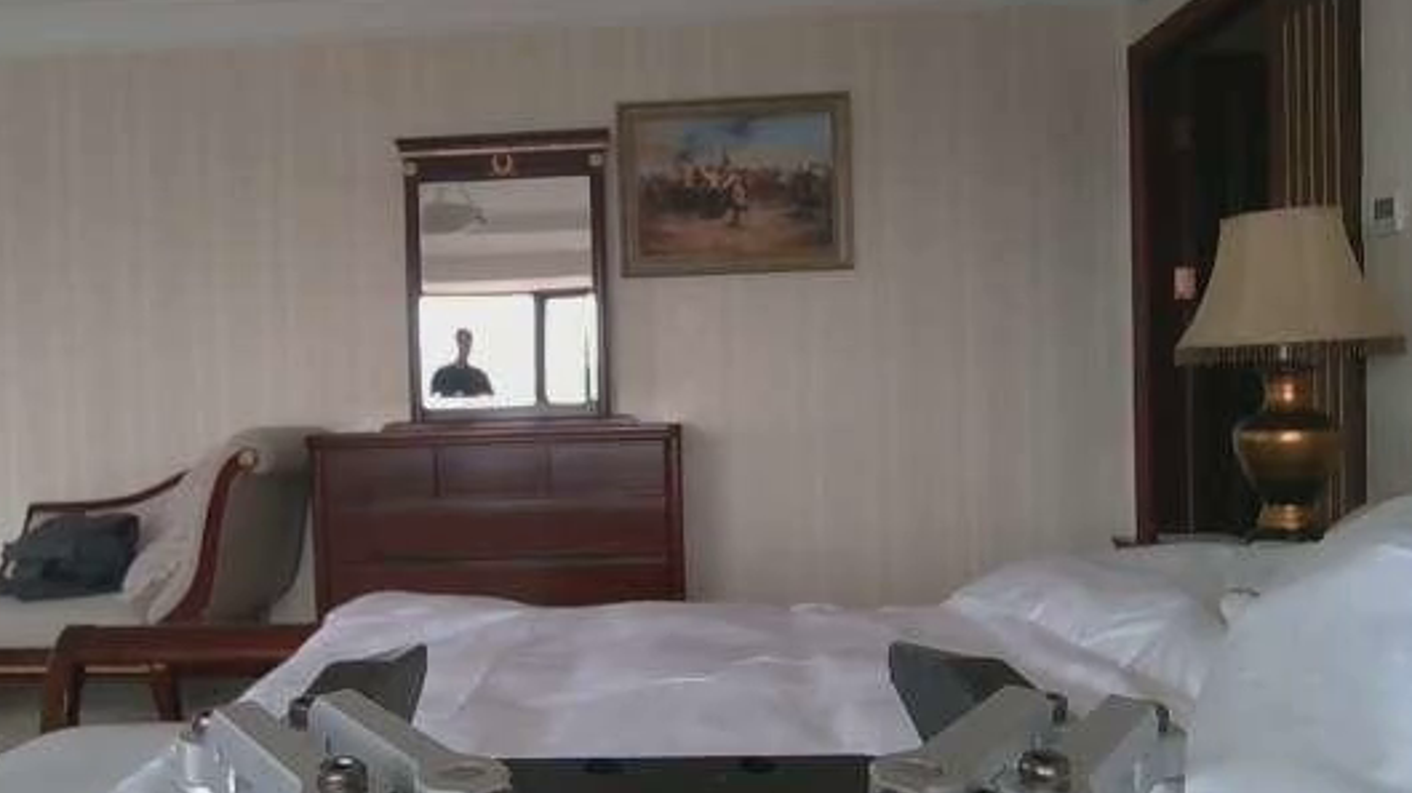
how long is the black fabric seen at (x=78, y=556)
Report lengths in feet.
1.3
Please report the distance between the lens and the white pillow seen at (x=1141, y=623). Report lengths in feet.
4.2
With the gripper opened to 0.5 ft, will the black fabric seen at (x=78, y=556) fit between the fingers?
Nope.
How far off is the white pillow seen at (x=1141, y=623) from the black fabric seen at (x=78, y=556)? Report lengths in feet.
9.8
